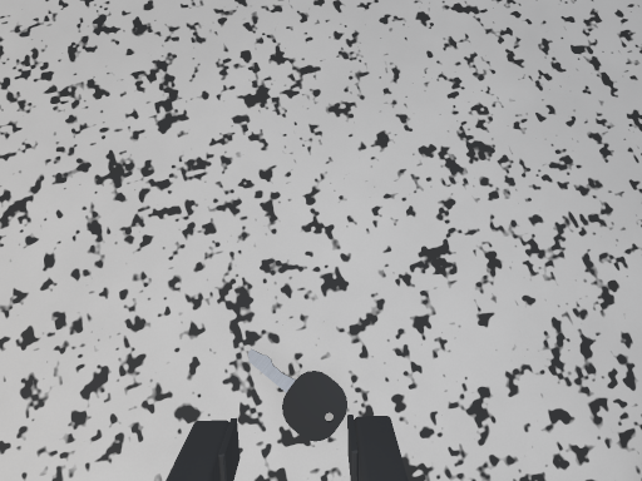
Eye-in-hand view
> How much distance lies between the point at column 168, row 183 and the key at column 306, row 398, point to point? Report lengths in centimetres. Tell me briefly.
Somewhere around 12.9 centimeters.
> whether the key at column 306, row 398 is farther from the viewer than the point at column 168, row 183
No.
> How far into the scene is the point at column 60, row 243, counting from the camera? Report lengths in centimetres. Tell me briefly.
The depth is 19.3 centimeters.
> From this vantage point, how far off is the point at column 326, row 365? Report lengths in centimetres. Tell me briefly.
The point at column 326, row 365 sits about 18.3 centimeters away.
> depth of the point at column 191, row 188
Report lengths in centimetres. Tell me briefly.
I'd estimate 20.3 centimeters.
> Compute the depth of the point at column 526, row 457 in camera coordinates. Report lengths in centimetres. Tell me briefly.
Its depth is about 17.5 centimeters.
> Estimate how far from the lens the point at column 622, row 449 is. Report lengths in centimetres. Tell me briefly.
It's roughly 17.7 centimeters from the lens.
